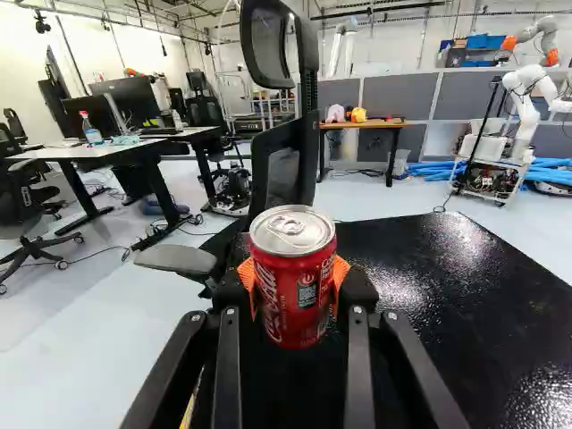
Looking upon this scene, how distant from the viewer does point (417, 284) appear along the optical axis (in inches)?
11.88

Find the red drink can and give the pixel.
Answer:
(292, 284)

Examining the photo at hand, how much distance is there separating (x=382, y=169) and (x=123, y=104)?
3.01 m

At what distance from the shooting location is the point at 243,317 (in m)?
0.14

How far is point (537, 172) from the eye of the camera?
2.29 metres

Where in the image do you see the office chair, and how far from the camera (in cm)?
(284, 164), 56.4 cm

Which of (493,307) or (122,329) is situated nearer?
(493,307)

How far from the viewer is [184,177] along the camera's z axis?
349.0 cm

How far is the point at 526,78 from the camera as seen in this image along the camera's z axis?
5.382ft

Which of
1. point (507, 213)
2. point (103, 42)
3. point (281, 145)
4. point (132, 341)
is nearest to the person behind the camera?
point (281, 145)

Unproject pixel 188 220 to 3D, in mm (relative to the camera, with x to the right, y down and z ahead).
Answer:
(-1090, -32, 2201)

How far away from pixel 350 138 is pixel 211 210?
2132 millimetres

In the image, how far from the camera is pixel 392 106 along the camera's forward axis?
261.7cm

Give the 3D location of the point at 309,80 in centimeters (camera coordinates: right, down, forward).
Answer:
(3.8, -34.9, 52.1)

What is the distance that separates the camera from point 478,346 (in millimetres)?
222

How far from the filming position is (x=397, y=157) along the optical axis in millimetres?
2783

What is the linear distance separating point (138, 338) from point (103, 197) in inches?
107.54

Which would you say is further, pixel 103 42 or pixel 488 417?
pixel 103 42

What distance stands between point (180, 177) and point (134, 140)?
1987 mm
